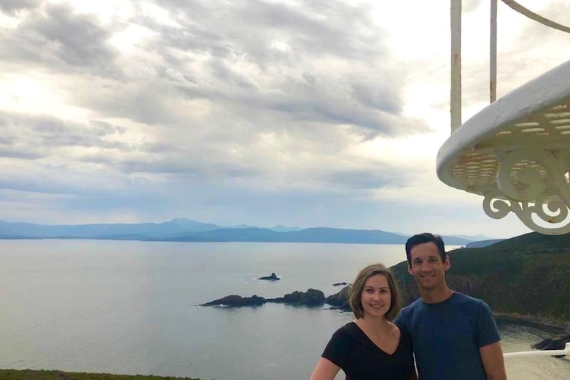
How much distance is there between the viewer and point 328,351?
7.93 feet

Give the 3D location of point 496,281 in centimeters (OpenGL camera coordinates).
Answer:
(3316, -1440, -7846)

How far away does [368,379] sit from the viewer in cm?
237

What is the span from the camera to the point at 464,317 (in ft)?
8.14

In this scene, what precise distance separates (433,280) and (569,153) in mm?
921

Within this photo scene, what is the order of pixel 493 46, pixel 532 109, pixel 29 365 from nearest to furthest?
pixel 532 109, pixel 493 46, pixel 29 365

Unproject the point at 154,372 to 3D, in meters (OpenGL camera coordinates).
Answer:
(-12.44, -17.43, -47.93)

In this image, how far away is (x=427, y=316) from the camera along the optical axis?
8.46 feet

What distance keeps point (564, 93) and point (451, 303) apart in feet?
4.77

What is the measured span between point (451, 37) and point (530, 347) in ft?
194

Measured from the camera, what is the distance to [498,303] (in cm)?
7459

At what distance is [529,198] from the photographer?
200 cm

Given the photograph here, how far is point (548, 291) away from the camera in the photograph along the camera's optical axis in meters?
70.3

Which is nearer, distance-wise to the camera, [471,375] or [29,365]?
[471,375]

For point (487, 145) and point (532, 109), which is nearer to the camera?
point (532, 109)

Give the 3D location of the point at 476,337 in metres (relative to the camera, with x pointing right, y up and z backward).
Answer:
(0.94, -0.73, -2.47)

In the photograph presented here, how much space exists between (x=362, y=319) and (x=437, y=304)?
0.41 metres

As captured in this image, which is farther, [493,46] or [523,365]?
[523,365]

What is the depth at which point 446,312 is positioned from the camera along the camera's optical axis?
253 cm

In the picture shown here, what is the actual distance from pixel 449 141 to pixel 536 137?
1.22 ft

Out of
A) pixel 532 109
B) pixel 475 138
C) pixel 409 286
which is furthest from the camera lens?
pixel 409 286

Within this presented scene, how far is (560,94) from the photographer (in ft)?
4.55

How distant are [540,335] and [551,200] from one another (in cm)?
6569
